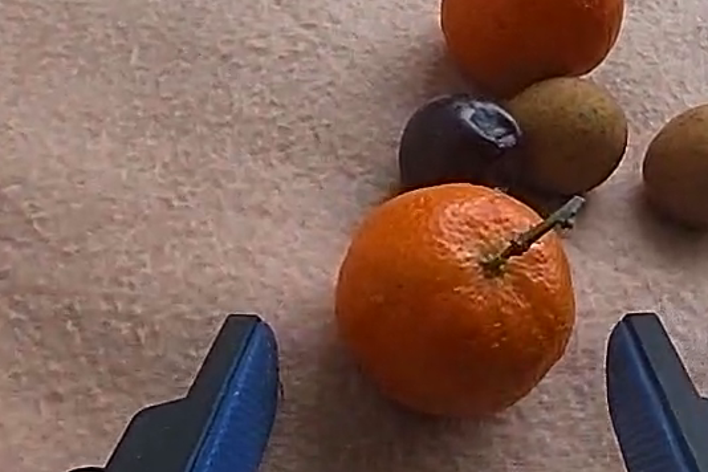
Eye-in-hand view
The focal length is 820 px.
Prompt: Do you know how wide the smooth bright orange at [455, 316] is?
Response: ~3.6 cm.

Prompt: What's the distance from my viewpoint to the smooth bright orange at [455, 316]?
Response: ~11.2 cm.

